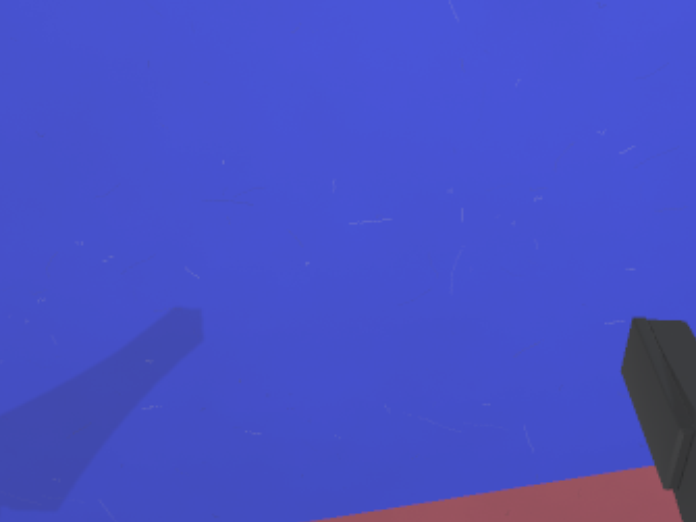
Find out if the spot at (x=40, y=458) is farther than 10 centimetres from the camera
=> Yes.
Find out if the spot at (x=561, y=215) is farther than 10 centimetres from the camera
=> Yes.
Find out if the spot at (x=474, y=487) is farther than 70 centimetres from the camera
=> No.
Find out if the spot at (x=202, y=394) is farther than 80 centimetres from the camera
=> No.
